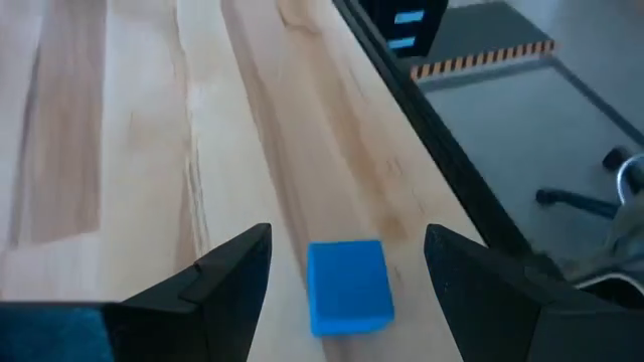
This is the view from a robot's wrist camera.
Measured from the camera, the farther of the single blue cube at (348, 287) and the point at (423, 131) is the point at (423, 131).
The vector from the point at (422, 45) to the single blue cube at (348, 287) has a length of 0.511 m.
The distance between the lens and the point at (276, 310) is 0.143 m.
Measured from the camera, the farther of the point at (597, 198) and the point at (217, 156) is the point at (597, 198).
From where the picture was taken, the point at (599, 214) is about 1.167 m away.
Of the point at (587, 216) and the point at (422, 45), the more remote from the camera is the point at (587, 216).
